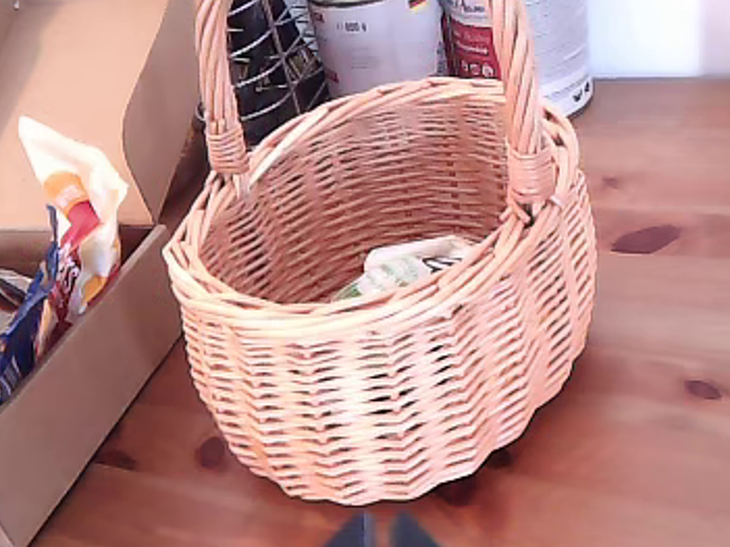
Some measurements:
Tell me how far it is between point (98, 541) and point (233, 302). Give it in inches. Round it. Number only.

6

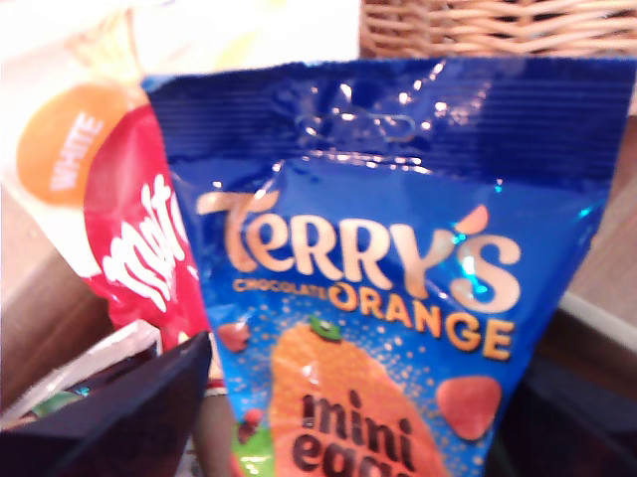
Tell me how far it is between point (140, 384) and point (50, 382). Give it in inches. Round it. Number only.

4

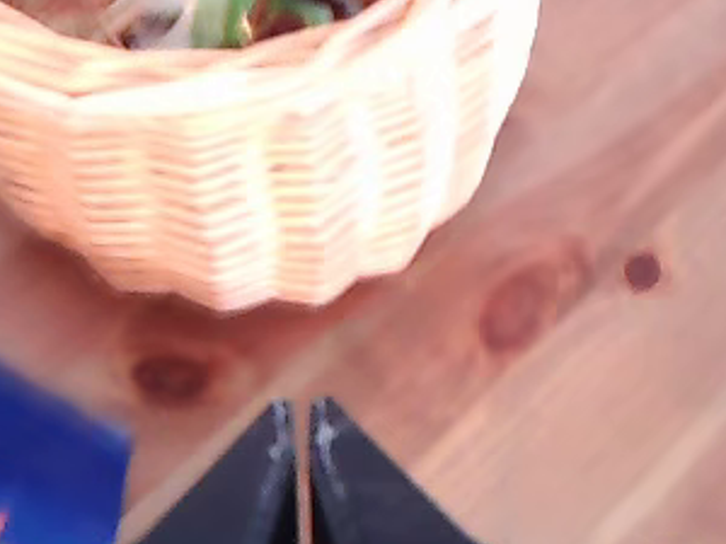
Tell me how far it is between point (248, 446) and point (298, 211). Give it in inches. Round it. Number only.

8

